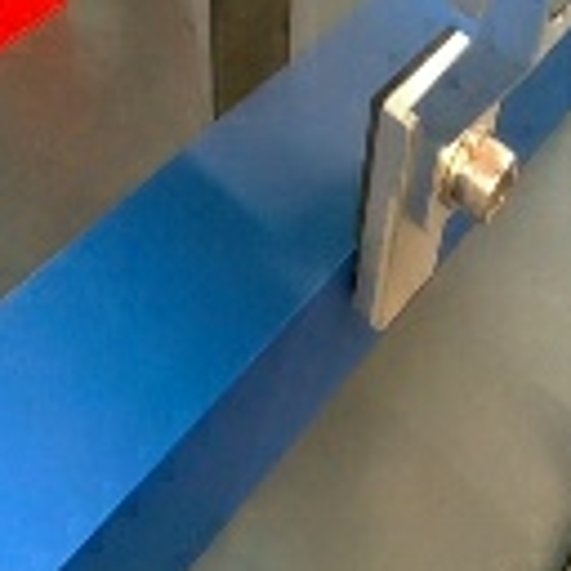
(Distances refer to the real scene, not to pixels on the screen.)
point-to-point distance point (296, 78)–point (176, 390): 7.8 cm
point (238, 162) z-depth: 16.4 cm
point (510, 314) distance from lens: 17.3 cm
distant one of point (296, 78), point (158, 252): point (296, 78)
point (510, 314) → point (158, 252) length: 8.6 cm
